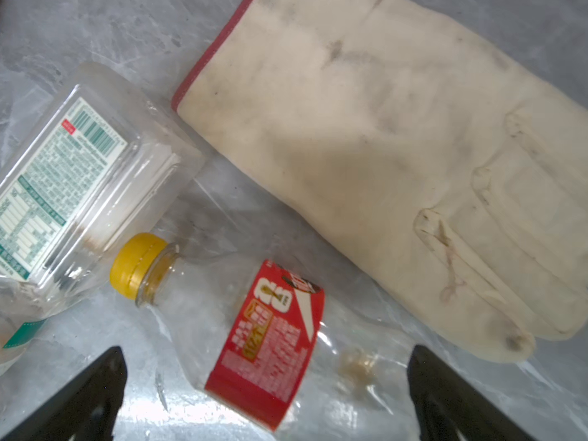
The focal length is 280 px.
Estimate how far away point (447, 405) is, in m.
0.069
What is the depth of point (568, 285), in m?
0.139
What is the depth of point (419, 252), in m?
0.150
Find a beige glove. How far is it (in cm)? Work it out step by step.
Pixel: (452, 173)
Endpoints: (344, 254), (500, 52)
Size in pixels = sqrt((500 - 344)^2 + (254 - 52)^2) = 255 px
Physical size: about 13.1 cm
Distance from the camera = focal length * physical size / size in pixels = 280 * 13.1 / 255 = 14.4 cm
